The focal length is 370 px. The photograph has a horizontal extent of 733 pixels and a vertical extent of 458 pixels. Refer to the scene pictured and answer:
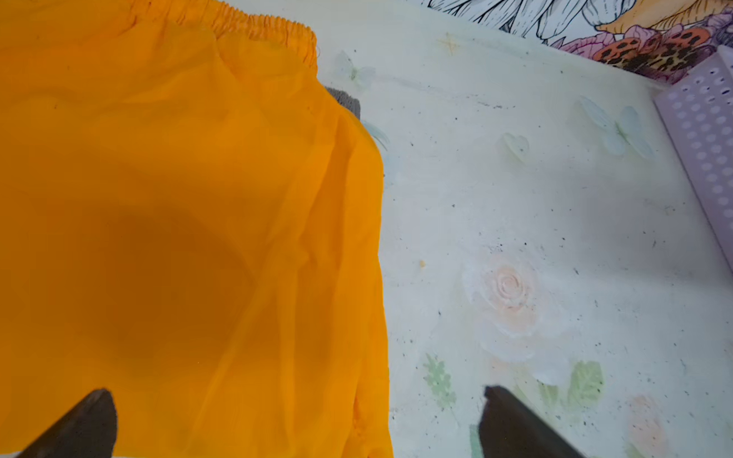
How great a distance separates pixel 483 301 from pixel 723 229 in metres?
0.366

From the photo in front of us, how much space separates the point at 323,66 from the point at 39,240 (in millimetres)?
277

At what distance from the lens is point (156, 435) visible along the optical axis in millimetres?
176

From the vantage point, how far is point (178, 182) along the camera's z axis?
174 millimetres

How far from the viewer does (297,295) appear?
0.192m

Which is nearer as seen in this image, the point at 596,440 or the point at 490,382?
the point at 490,382

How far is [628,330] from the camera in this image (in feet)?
1.331

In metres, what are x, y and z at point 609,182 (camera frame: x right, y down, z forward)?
(0.271, -0.052, 0.482)

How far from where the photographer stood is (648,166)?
52.9cm

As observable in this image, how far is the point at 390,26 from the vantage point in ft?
1.376

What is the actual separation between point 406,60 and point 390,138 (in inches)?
4.20

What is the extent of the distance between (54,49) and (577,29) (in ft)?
1.995

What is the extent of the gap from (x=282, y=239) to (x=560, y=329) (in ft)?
0.933

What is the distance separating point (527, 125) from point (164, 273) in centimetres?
42.0

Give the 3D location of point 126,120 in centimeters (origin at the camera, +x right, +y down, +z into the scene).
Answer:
(-12.3, -5.2, 17.1)

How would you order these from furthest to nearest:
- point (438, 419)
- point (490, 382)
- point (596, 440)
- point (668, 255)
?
point (668, 255)
point (596, 440)
point (490, 382)
point (438, 419)

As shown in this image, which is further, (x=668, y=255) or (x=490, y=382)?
(x=668, y=255)

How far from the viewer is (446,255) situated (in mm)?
342

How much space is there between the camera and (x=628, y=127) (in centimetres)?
54.3

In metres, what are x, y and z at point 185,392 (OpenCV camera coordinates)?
(-0.089, 0.075, 0.176)

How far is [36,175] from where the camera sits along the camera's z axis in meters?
0.156

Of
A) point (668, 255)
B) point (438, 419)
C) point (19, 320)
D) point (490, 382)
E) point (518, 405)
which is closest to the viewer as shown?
point (518, 405)

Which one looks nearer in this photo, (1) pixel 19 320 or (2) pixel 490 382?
(1) pixel 19 320
